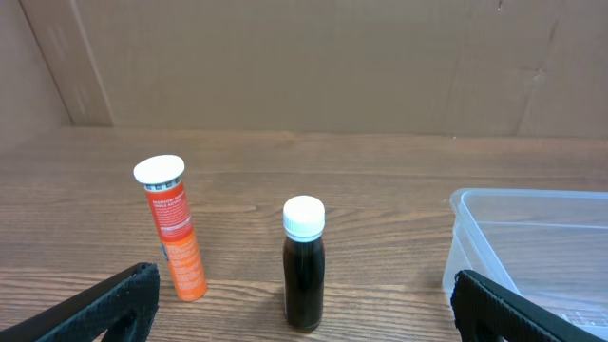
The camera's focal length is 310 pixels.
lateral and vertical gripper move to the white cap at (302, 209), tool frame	left: 0.1 inches; down: 1.8 inches
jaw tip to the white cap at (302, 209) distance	4.7 inches
